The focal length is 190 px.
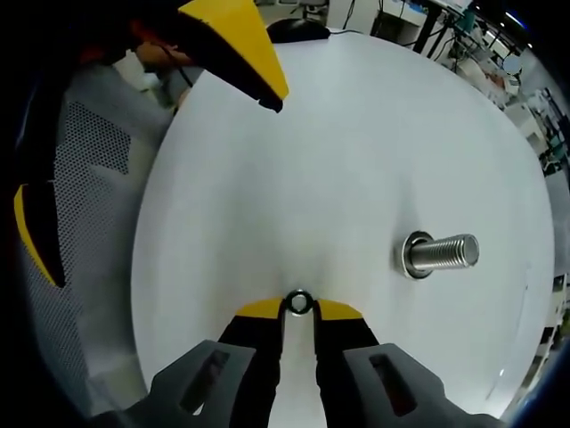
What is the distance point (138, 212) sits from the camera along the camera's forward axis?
0.471 feet

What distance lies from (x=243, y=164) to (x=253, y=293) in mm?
101

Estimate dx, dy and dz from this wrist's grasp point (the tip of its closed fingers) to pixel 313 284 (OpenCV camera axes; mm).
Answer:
(12, -15, 0)

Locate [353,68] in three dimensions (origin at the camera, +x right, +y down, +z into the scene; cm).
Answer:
(8.2, -19.8, 18.2)

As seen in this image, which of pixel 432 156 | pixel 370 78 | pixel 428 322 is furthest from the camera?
pixel 370 78

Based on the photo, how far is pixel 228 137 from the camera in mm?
154

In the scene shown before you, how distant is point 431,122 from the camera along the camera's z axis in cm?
16.2

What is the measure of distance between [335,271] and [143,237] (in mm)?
168

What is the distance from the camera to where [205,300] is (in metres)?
0.123

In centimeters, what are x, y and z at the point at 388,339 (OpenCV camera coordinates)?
(7.8, 9.7, 11.4)

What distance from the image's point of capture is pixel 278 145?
15.1cm

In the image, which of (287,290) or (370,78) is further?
(370,78)

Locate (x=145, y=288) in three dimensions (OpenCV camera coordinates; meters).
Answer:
(-0.131, 0.063, 0.124)

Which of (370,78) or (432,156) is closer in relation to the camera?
(432,156)

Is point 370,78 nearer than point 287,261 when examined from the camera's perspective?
No

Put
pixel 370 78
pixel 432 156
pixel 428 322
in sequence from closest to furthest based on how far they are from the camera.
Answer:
pixel 428 322, pixel 432 156, pixel 370 78

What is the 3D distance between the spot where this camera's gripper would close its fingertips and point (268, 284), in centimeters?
2.5

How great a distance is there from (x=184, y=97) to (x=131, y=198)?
0.139 metres

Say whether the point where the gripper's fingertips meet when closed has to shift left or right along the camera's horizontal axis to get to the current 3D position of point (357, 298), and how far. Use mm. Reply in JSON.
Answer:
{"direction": "right", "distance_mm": 44}

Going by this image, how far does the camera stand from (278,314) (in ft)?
0.289

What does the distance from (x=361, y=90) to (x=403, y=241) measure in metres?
0.170

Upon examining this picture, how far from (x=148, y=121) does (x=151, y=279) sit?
0.169 meters

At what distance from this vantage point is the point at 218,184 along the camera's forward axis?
0.144m

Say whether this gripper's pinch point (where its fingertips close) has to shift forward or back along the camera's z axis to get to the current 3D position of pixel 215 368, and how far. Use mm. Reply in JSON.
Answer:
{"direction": "back", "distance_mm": 80}

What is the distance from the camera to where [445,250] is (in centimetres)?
7.7

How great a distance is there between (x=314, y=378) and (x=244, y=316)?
9.1cm

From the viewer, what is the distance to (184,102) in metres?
0.171
